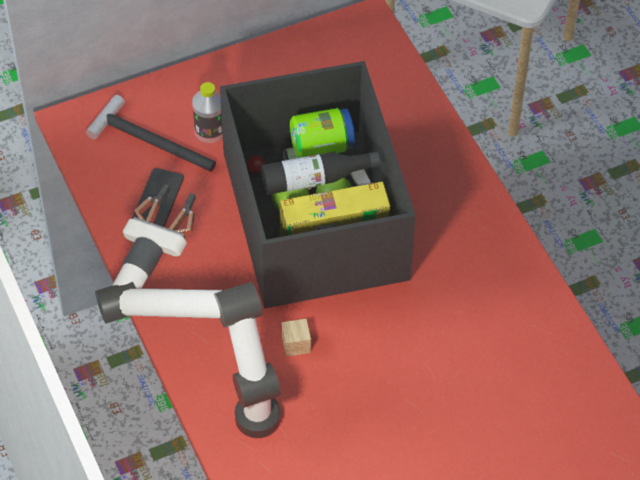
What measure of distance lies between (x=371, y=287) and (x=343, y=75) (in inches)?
17.24

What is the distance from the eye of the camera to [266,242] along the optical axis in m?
3.647

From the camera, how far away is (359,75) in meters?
3.930

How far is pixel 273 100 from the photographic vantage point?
12.896 feet

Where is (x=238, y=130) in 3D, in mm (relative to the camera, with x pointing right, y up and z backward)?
(-168, 226, -3983)

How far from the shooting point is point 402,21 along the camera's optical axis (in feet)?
17.658

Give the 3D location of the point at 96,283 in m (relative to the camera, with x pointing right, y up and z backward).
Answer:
(-0.551, -0.107, -4.753)

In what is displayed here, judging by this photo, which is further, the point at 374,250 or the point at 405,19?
the point at 405,19

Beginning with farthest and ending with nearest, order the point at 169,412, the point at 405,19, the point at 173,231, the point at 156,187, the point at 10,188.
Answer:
the point at 405,19 > the point at 10,188 > the point at 169,412 > the point at 156,187 > the point at 173,231

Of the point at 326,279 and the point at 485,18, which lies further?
the point at 485,18

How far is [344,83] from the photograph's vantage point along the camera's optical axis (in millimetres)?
3940

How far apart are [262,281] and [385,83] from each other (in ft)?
2.078

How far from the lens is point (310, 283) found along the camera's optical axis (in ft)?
12.431

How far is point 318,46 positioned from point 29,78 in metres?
0.634

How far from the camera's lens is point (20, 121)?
516.4 centimetres

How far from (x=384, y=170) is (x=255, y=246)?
314 mm

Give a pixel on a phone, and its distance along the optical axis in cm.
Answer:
(153, 189), 398.2 cm

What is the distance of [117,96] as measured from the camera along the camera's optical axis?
4102mm

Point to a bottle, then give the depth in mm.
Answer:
[207,114], 3988 mm
